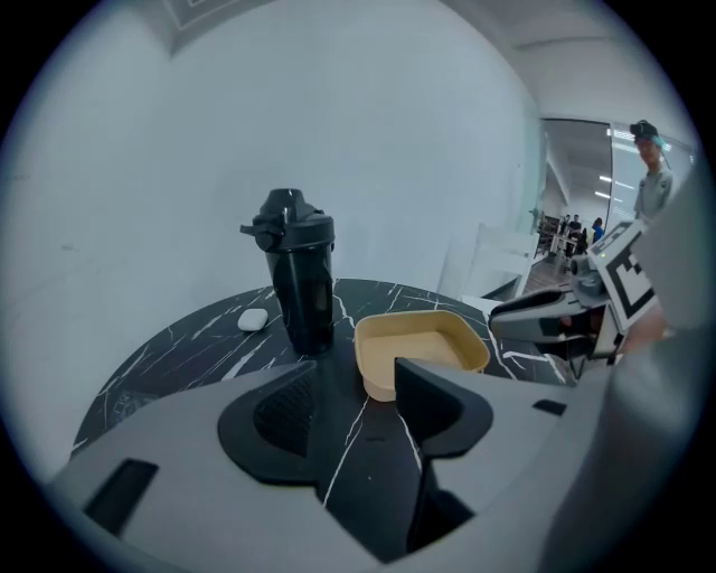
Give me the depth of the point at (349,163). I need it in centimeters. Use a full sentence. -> The camera sees the point at (349,163) at a depth of 54.7 cm.
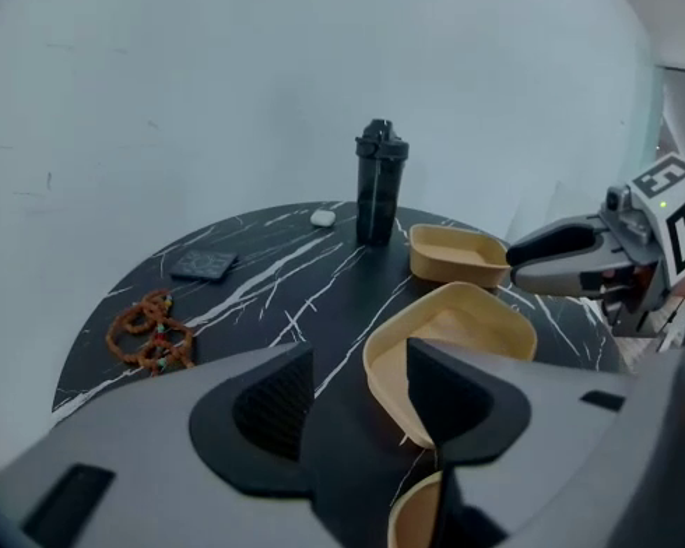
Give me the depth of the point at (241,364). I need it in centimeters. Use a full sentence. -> The camera sees the point at (241,364) at a depth of 7.2 cm.
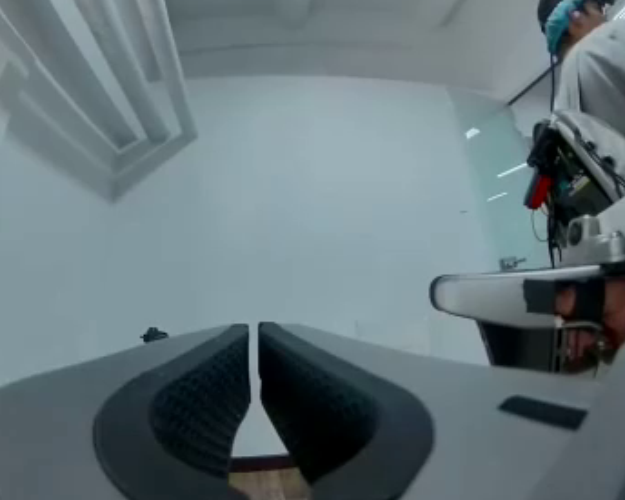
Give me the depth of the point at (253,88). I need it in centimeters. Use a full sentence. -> The camera sees the point at (253,88) at a depth of 163.3 cm.
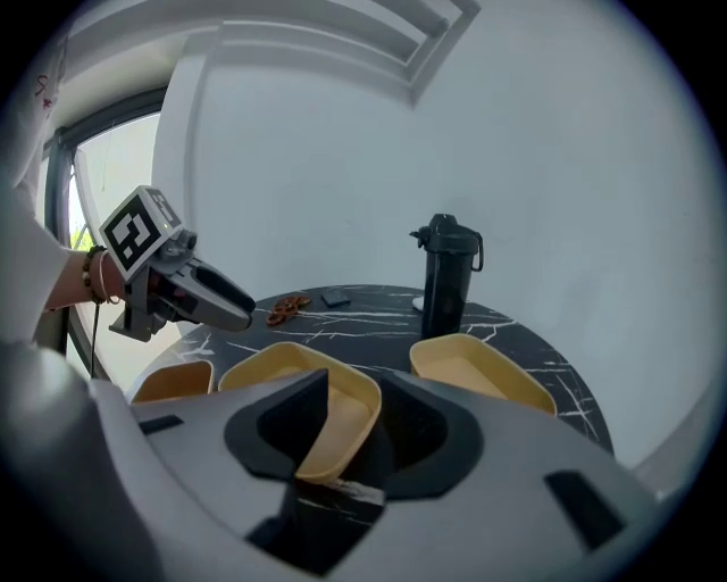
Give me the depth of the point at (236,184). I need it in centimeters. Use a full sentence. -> The camera sees the point at (236,184) at a depth of 40.8 cm.
